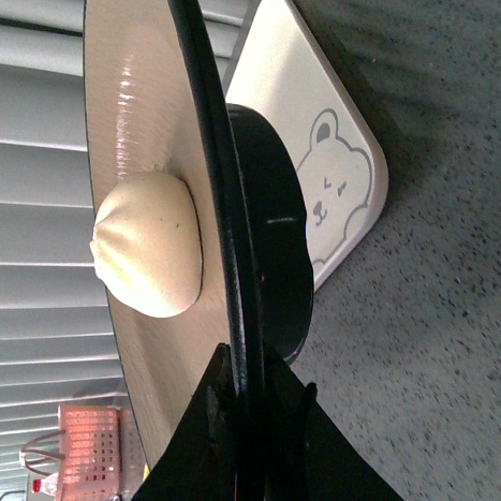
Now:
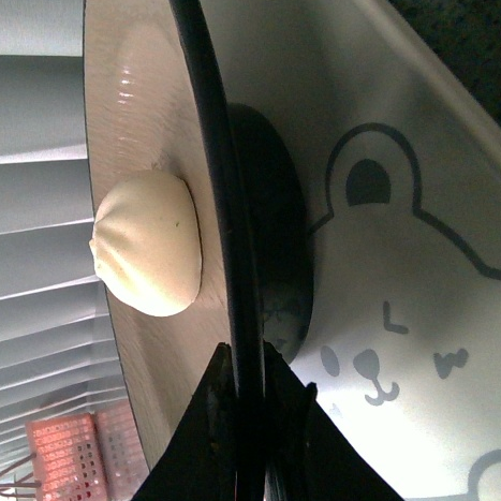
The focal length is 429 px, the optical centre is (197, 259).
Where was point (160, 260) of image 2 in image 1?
moved
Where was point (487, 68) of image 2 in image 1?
[353, 85]
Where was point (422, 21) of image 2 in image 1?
[340, 72]
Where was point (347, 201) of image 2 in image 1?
[315, 139]
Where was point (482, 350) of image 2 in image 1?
[347, 175]
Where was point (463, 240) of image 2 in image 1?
[345, 140]
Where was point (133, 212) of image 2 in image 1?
moved
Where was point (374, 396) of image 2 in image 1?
[317, 218]
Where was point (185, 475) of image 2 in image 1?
on the gripper
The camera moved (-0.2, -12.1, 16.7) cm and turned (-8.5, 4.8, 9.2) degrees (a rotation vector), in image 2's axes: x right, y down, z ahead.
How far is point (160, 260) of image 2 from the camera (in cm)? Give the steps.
Same point in image 1: it moved, so can't triangulate
Depth by eye ~ 14.5 cm
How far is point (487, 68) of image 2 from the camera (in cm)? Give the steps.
Same point in image 1: (353, 85)
Lens distortion: small
Corrected for the turn = (353, 85) rotated by (8.5, -4.8, -9.2) degrees = (288, -11)
Parallax in x = 288 - 487 = -199 px
Pixels from centre = 288 - 197 = 91 px
Depth = (focal length * move right - pixels from centre * move ahead) / parallax = (429 * (-0.2) - 91 * 16.7) / (-199) = (-85.8 - 1519.7) / (-199) = -1605.5 / (-199) = 8.1 cm
